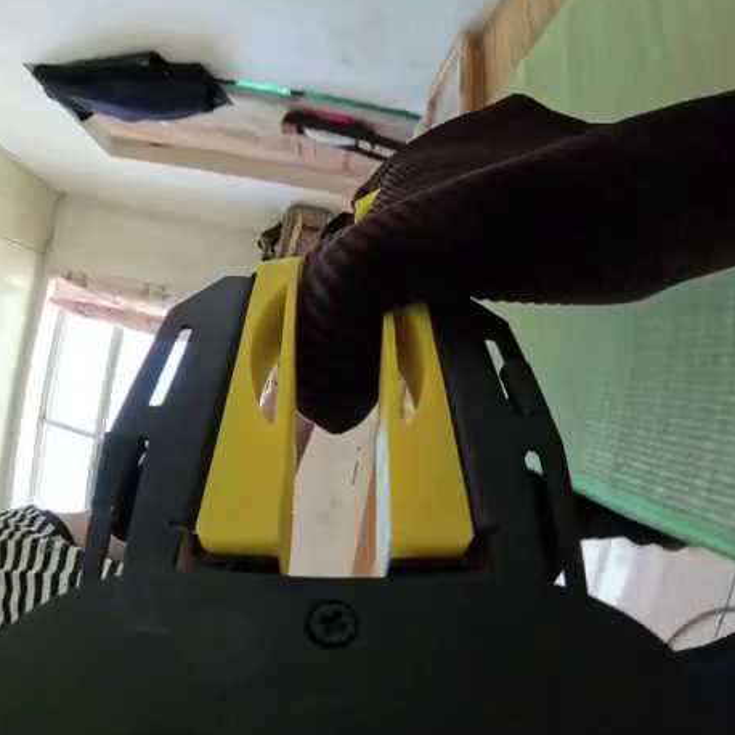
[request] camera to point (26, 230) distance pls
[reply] 10.6 feet.
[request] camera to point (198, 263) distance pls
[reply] 12.7 feet.
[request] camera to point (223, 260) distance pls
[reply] 12.8 feet.
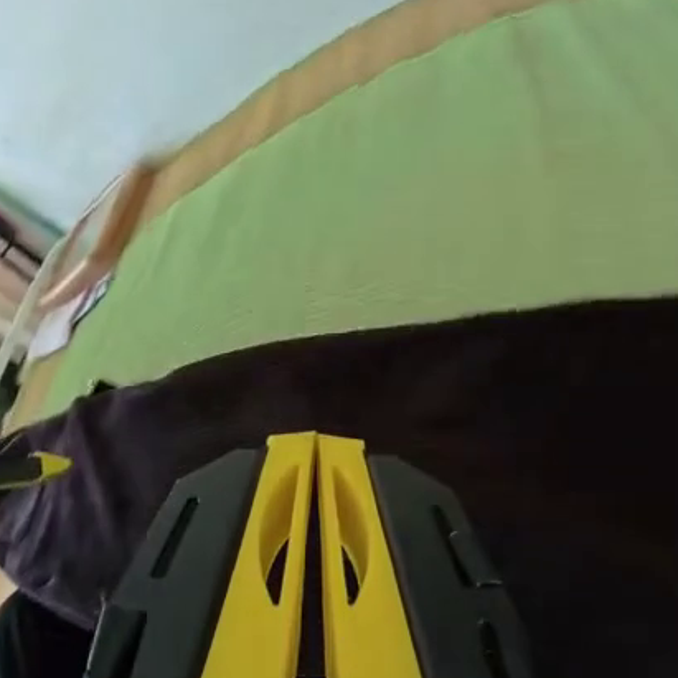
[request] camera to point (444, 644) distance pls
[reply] 0.2 feet.
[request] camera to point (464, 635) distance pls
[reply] 0.2 feet.
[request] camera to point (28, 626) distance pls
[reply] 1.7 feet.
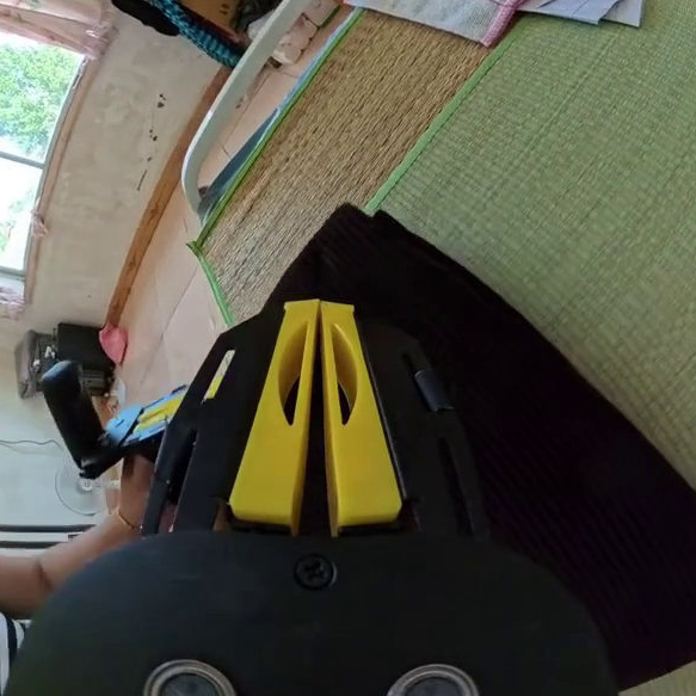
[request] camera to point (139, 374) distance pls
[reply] 9.4 feet.
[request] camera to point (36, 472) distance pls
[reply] 8.0 feet.
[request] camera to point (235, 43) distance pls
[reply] 5.1 feet.
